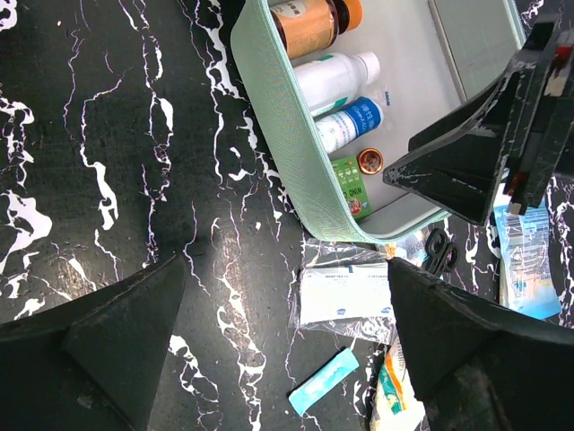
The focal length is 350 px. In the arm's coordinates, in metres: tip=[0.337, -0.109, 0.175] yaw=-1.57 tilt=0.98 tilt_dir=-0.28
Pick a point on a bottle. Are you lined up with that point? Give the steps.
Bottle: pixel (332, 80)
Spot straight below the gripper: (213, 250)
Gap right in the image ≈ 0.085 m
Gap up in the image ≈ 0.142 m
Image right, in the arm's axes = (cos(yaw), sin(yaw)) = (cos(-1.57), sin(-1.57)) = (0.001, -1.000)
Image up, in the arm's axes = (-sin(yaw), cos(yaw)) = (1.000, 0.001)
Move = gap right · image right + gap up · image up = 0.085 · (0.001, -1.000) + 0.142 · (1.000, 0.001) = (0.142, -0.085) m
New position = tip + move = (0.337, -0.109) + (0.142, -0.085) = (0.479, -0.194) m
Length of the move = √(0.142² + (-0.085)²) = 0.165 m
Lined up (within 0.02 m)? 0.165 ≥ 0.02, so no
